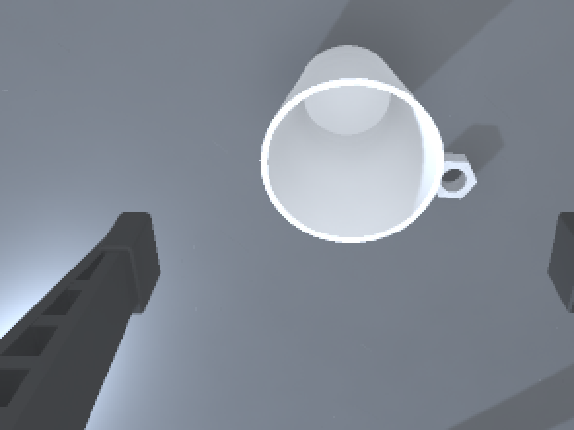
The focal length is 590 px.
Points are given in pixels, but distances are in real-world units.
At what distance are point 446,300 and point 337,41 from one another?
208 millimetres

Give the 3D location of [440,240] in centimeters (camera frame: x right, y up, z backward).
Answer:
(10.7, -1.7, -40.4)

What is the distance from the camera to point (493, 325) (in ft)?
1.443

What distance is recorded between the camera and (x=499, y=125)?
1.173 ft

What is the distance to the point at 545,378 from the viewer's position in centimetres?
46.4

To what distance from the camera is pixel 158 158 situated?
1.267 feet

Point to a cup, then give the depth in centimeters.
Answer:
(351, 150), 34.9 centimeters

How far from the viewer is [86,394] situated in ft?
0.341

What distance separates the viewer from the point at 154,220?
0.411 m

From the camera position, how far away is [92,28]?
1.133 feet

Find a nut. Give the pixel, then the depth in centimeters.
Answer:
(460,183), 37.2 centimeters

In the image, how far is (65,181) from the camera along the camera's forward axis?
400 millimetres

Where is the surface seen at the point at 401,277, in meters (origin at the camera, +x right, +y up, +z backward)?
(0.083, -0.044, -0.422)
